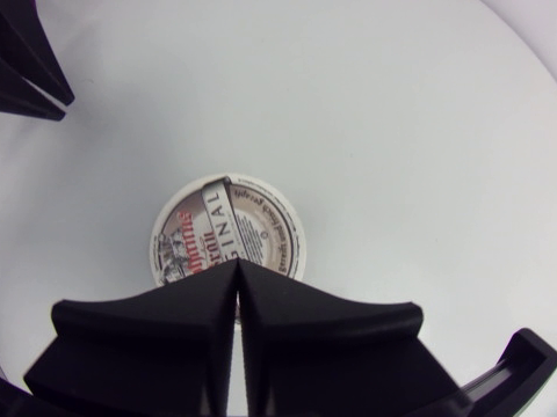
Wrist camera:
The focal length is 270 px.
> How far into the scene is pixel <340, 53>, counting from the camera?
Approx. 19.5 centimetres
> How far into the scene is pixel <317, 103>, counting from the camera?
Approx. 18.4 centimetres
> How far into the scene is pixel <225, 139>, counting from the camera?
Approx. 17.7 centimetres
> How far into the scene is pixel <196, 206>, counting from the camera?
Approx. 16.8 centimetres
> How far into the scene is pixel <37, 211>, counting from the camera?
Approx. 16.5 centimetres
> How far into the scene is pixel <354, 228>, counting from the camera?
Approx. 16.6 centimetres
